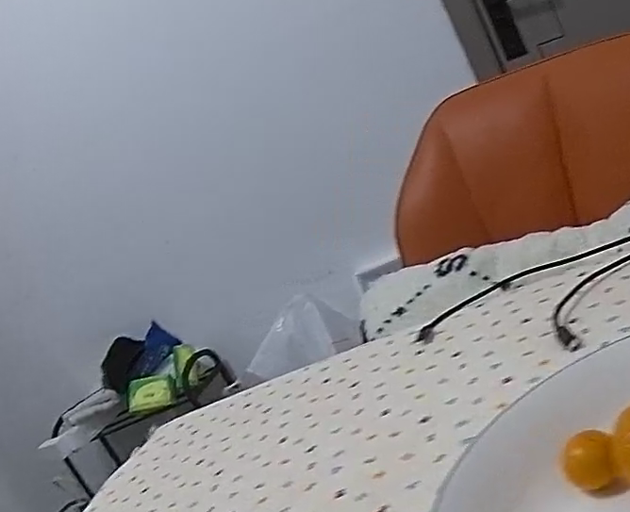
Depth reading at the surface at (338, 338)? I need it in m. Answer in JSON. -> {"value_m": 1.74}
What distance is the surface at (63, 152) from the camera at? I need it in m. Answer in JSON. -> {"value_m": 2.06}
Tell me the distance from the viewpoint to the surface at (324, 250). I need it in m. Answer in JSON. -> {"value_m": 1.90}
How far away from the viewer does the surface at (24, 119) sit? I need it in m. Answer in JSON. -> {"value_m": 2.07}
